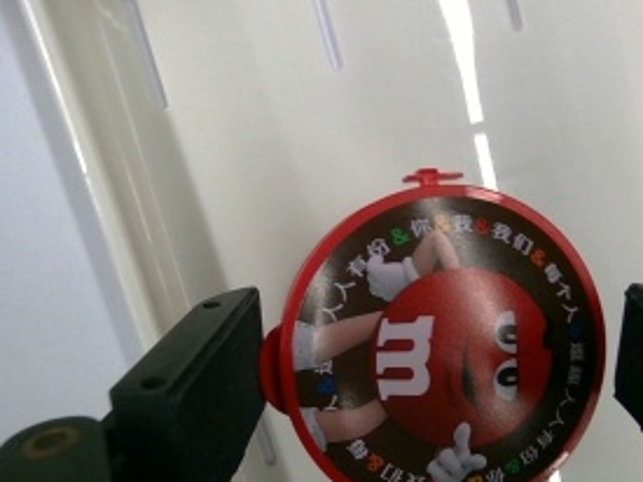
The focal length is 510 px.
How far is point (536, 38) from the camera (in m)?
0.175
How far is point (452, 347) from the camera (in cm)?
8.0
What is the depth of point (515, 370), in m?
0.081
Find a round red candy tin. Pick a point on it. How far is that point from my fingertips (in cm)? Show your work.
Where the fingertips would meet: at (439, 310), depth ≈ 11.2 cm
Round red candy tin: at (431, 349), depth ≈ 7.9 cm
Forward = object depth − fingertip depth = 7.9 − 11.2 = -3.3 cm
Right of the fingertips ≈ -0.4 cm
Down from the fingertips ≈ 0.4 cm
Straight-line distance = √(forward² + right² + down²) = √((-3.3)² + (-0.4)² + 0.4²) = 3.3 cm
